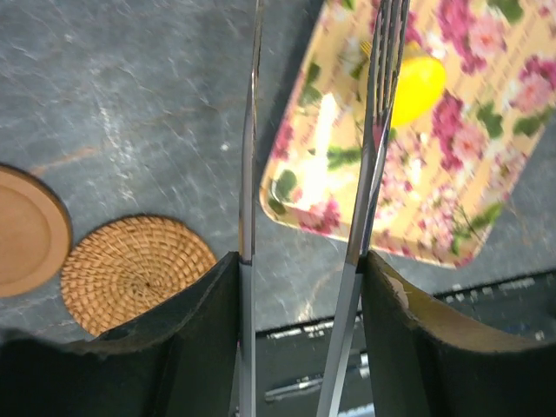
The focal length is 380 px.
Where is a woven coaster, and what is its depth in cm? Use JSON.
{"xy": [138, 261], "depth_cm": 26.4}
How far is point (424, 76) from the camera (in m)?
0.229
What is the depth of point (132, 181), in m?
0.248
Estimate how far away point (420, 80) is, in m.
0.230
